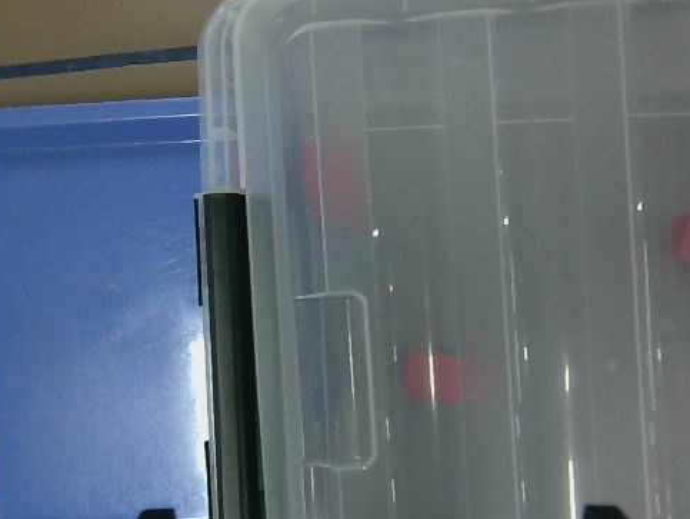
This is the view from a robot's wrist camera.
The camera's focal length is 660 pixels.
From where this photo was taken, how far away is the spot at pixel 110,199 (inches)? roughly 19.4 inches
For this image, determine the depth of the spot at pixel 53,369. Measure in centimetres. roughly 49.2 centimetres
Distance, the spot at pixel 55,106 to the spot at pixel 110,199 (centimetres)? roughly 7.5 centimetres
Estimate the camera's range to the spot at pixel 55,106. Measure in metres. roughly 0.473 metres
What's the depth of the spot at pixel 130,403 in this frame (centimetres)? roughly 49.0 centimetres
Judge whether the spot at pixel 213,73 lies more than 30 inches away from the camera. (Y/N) N
